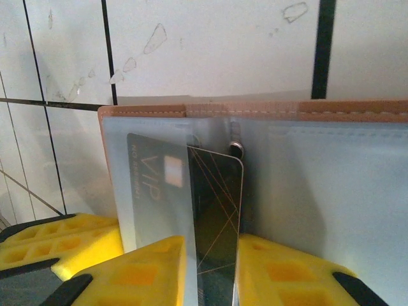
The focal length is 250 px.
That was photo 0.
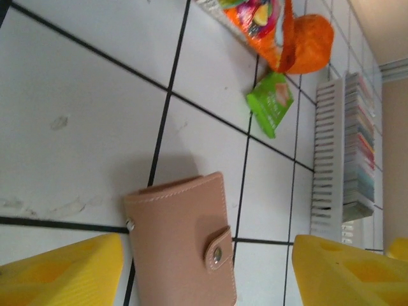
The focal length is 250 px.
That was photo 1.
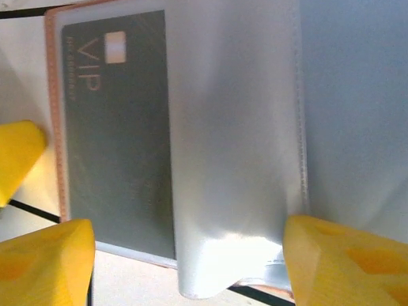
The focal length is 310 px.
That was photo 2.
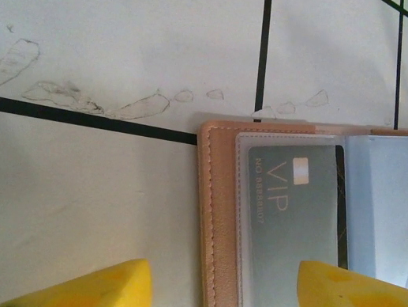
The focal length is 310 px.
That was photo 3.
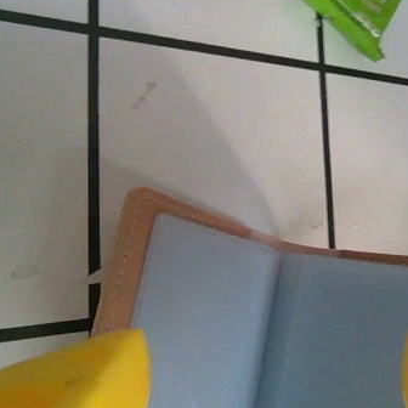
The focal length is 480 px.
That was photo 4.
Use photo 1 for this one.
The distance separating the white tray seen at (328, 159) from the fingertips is 295 millimeters.
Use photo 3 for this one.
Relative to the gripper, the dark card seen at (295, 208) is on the right.
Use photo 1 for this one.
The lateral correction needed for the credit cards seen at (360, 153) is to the right.
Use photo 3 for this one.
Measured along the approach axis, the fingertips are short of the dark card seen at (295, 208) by 36 millimeters.
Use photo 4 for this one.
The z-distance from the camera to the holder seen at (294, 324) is 158 millimeters.
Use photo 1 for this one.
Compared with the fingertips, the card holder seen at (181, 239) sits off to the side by 14 millimeters left.
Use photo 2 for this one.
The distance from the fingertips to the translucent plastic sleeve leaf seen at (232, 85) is 46 millimeters.
